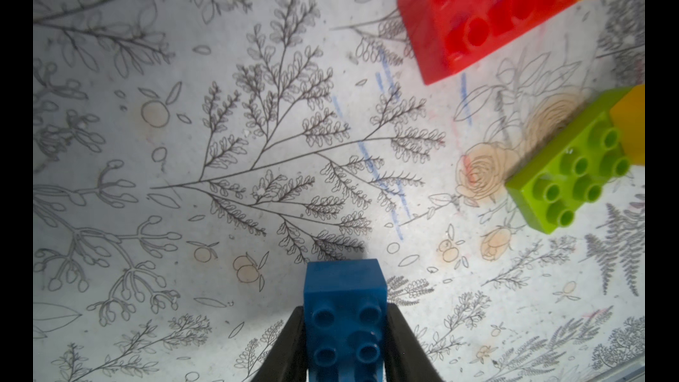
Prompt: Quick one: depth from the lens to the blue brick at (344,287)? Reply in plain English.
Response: The depth at the blue brick at (344,287) is 79 mm.

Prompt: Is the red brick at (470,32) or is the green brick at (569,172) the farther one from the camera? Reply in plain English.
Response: Ranking the red brick at (470,32) and the green brick at (569,172) by depth, the farther comes out as the green brick.

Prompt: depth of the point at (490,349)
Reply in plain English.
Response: Relative to the camera, the point at (490,349) sits at a depth of 134 mm.

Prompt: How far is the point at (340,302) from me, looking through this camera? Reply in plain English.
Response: From where the picture was taken, the point at (340,302) is about 78 mm away.

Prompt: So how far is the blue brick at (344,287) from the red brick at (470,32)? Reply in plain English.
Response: The segment joining the blue brick at (344,287) and the red brick at (470,32) has a length of 90 mm.

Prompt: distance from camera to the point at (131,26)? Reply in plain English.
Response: The point at (131,26) sits 72 mm from the camera.

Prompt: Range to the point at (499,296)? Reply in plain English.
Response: The point at (499,296) is at a depth of 124 mm.

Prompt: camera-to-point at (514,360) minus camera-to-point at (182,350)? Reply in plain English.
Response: The point at (514,360) is farther from the camera than the point at (182,350) by 36 mm.

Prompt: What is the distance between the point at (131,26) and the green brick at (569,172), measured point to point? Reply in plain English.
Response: The distance of the point at (131,26) from the green brick at (569,172) is about 178 mm.

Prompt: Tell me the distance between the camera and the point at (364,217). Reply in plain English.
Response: Along the camera's viewing axis, the point at (364,217) is 100 mm out.

